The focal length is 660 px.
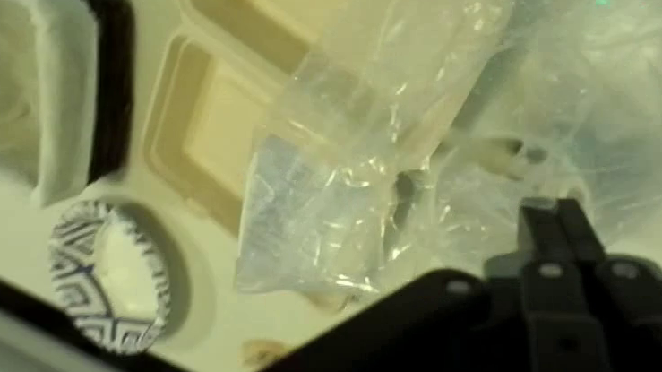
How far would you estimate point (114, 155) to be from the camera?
2.106 ft

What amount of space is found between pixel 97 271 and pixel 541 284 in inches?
25.42

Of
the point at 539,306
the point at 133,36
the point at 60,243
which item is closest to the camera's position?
the point at 539,306

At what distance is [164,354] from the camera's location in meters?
0.714

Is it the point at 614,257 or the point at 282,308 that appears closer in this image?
the point at 614,257

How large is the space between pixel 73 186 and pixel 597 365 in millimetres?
583

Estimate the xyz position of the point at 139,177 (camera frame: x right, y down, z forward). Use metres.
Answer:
(-0.178, -0.008, 0.657)

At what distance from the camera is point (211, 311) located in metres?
0.655

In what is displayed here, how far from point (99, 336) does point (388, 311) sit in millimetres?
667

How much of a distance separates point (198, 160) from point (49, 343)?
1.242 ft

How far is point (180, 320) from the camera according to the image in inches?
26.93

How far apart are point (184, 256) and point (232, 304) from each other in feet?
0.215

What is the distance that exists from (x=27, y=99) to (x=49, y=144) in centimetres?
13.0

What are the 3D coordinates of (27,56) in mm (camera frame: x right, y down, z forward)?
(-274, -119, 648)

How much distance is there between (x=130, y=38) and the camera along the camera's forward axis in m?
0.605

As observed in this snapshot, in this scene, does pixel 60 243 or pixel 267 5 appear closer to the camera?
pixel 267 5

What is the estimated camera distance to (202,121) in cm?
58.9

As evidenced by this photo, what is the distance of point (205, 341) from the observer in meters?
0.672

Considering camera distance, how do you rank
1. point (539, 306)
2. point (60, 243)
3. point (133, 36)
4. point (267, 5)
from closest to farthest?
1. point (539, 306)
2. point (267, 5)
3. point (133, 36)
4. point (60, 243)

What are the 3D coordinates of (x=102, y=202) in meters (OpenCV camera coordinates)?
(-0.217, 0.015, 0.675)

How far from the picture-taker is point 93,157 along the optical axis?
0.621 m

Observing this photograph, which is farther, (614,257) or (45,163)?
(45,163)

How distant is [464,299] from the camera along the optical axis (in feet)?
0.377
